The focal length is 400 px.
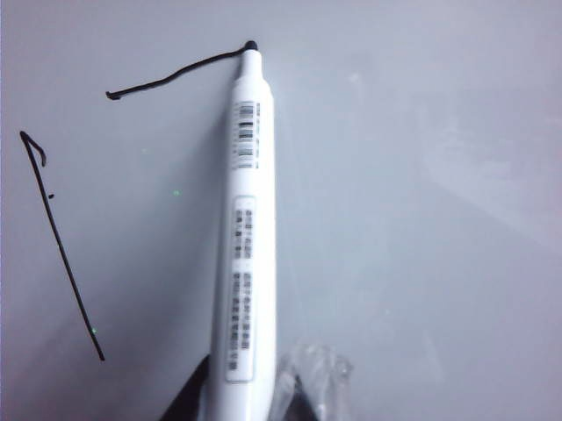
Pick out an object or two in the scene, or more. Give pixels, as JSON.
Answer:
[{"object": "white marker pen", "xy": [247, 229]}, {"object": "wavy horizontal stroke", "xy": [168, 80]}]

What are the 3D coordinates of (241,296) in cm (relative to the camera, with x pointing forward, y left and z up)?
(9.3, 1.0, -2.0)

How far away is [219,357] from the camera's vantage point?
8.7 centimetres

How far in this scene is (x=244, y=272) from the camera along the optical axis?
0.096 m

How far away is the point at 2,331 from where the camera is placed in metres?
0.159

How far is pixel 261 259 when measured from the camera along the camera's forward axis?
0.325 ft

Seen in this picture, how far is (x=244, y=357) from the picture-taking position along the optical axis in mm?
86

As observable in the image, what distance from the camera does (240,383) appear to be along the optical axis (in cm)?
8.4

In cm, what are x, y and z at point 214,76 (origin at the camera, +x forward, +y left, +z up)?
(15.3, 2.7, 5.1)

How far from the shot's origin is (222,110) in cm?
15.4

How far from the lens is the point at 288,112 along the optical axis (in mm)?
152
